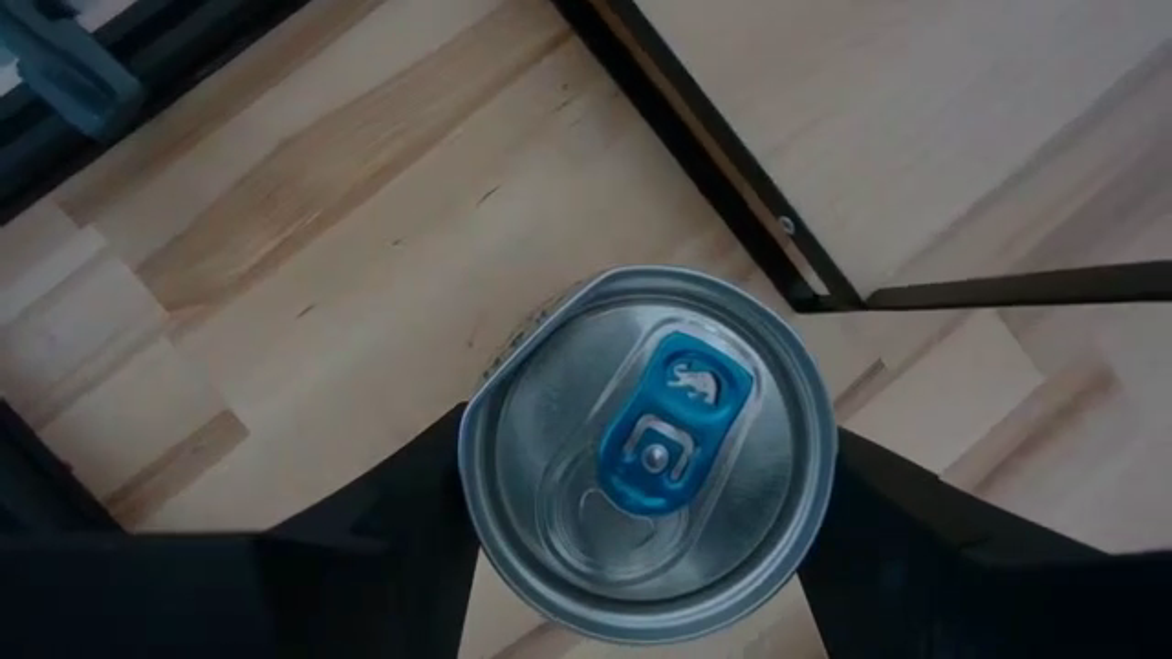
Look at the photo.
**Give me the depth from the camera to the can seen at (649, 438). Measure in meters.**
0.079 m

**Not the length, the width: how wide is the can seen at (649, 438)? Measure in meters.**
0.051 m

